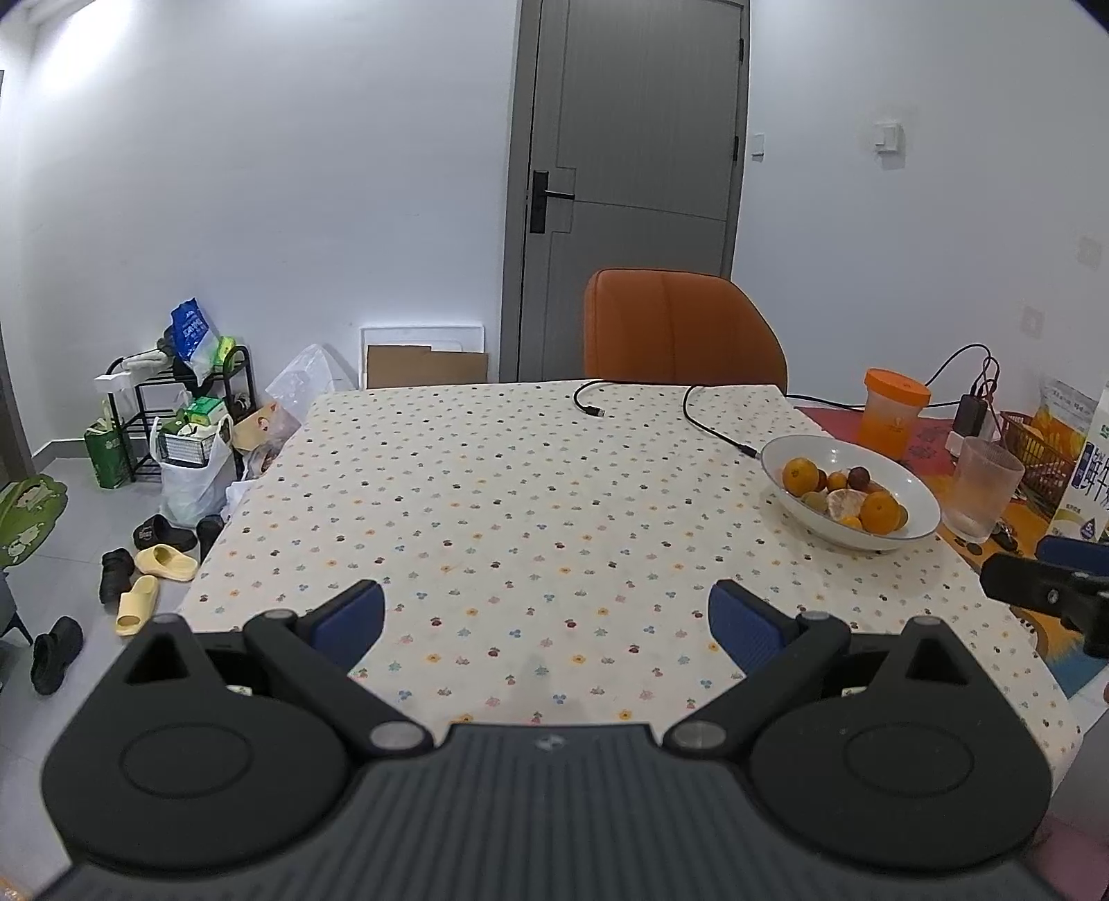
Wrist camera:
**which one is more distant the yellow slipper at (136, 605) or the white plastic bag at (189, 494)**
The white plastic bag.

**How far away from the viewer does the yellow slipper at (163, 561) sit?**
1261 millimetres.

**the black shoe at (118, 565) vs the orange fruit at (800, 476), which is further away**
The black shoe.

